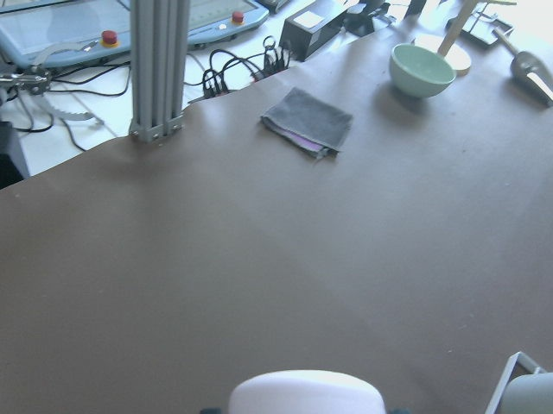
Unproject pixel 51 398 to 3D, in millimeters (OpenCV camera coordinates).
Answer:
(-192, 162, 340)

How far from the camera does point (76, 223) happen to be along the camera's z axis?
454 mm

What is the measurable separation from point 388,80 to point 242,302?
599 millimetres

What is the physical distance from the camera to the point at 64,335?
1.231 feet

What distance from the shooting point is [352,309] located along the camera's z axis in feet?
1.52

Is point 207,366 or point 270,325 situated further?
point 270,325

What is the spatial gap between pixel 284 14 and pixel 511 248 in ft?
2.78

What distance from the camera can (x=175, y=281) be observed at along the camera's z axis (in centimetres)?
43.6

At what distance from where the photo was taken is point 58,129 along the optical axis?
0.67m

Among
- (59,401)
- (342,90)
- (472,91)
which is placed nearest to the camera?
(59,401)

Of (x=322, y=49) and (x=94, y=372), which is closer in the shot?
(x=94, y=372)

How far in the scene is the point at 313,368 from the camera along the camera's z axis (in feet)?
1.34

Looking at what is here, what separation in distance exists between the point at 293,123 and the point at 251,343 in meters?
0.37

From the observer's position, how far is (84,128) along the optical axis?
0.69 meters

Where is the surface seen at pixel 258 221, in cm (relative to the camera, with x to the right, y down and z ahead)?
(-2.3, 1.5, 51.6)

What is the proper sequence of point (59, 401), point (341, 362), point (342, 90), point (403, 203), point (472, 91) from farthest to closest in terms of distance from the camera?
point (472, 91) > point (342, 90) > point (403, 203) > point (341, 362) > point (59, 401)

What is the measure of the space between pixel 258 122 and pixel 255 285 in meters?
0.29

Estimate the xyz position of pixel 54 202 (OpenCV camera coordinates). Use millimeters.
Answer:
(-259, -8, 466)

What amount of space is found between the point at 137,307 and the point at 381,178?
402 millimetres

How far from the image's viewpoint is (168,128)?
1.849 ft

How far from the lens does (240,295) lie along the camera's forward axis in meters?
0.44

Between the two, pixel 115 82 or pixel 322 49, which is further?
pixel 322 49

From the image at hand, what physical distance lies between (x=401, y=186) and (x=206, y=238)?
0.32 meters
